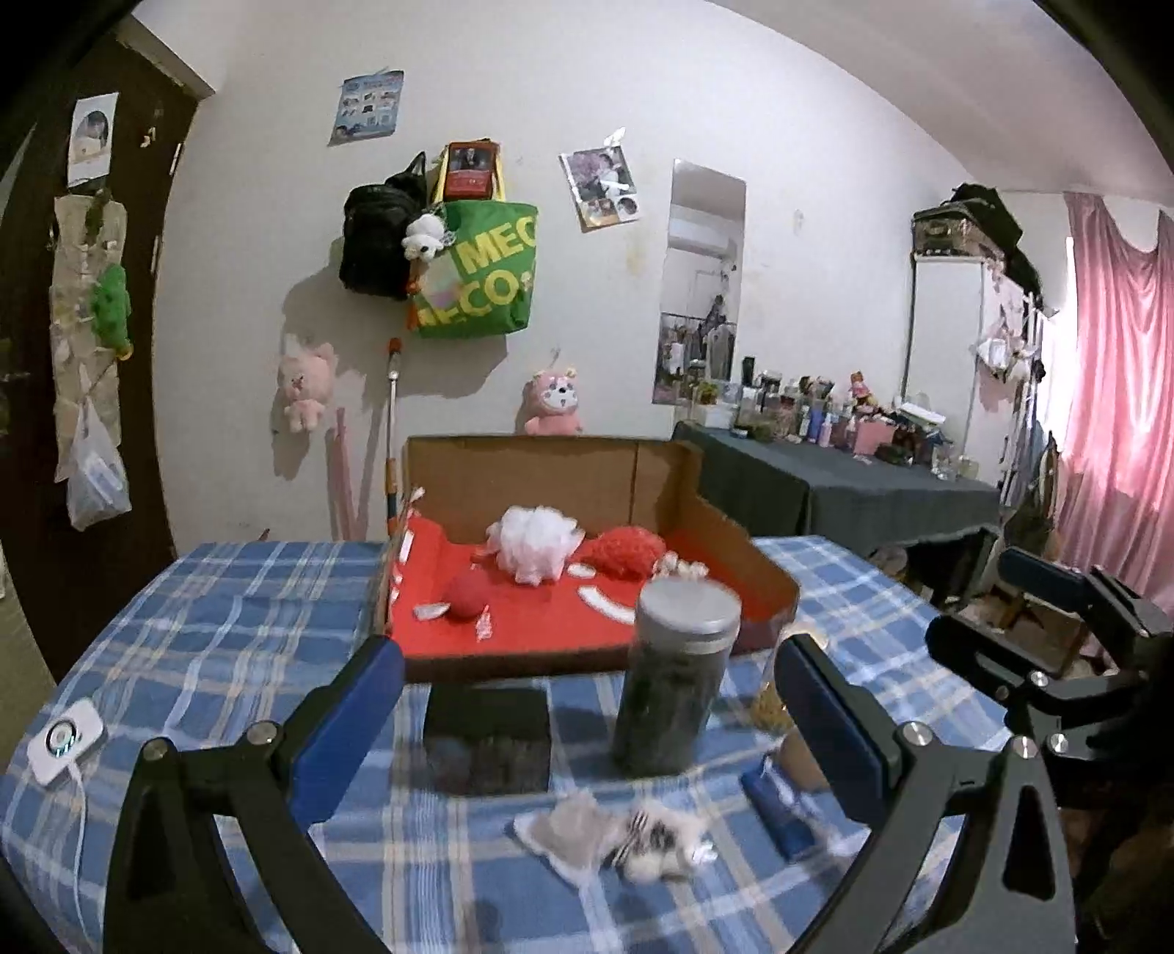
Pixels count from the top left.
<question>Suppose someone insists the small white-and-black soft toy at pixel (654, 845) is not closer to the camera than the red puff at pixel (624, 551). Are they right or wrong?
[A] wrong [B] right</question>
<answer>[A]</answer>
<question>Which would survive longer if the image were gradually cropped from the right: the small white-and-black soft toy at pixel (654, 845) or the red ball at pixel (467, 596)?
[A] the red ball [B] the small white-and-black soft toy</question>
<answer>[A]</answer>
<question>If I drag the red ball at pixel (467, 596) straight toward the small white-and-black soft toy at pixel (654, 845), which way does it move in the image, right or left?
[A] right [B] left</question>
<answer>[A]</answer>
